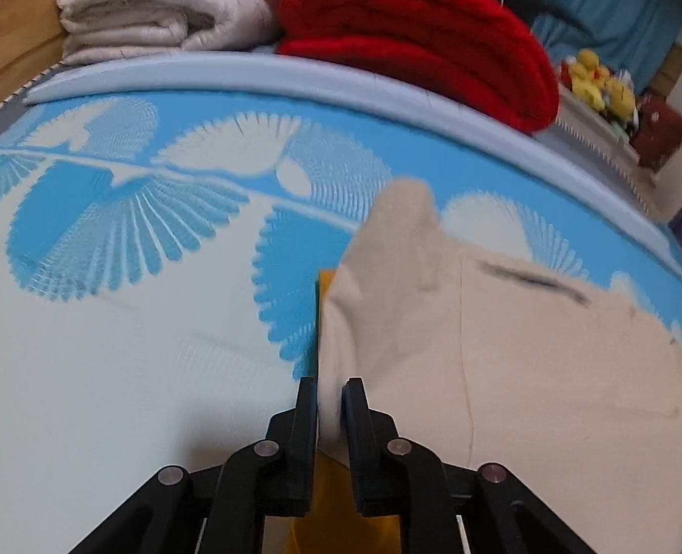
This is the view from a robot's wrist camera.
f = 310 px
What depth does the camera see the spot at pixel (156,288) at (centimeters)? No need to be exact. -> 18
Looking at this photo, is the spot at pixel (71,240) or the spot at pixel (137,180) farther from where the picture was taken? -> spot at pixel (137,180)
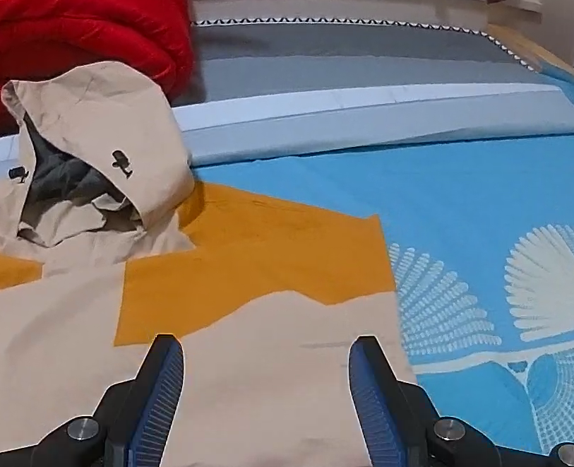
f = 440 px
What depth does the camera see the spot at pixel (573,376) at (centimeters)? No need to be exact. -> 31
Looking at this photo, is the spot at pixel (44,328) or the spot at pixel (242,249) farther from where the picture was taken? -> spot at pixel (242,249)
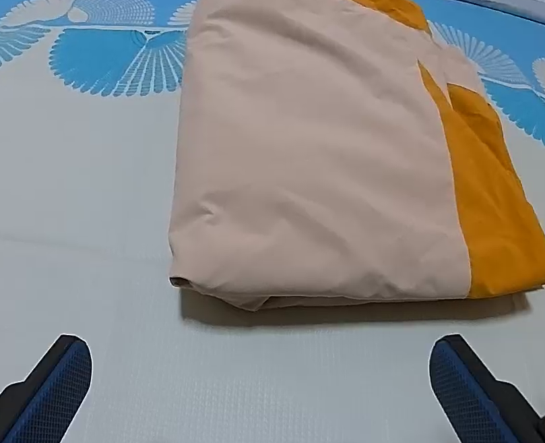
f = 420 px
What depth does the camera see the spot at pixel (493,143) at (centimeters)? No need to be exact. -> 36
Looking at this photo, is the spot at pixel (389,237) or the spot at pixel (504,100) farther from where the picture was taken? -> spot at pixel (504,100)
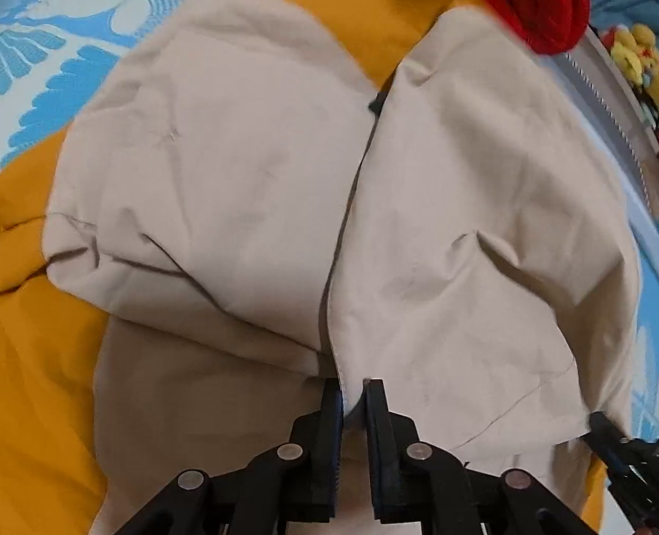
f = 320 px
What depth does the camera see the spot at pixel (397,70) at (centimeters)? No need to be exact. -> 17
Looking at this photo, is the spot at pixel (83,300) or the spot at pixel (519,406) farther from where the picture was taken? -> spot at pixel (519,406)
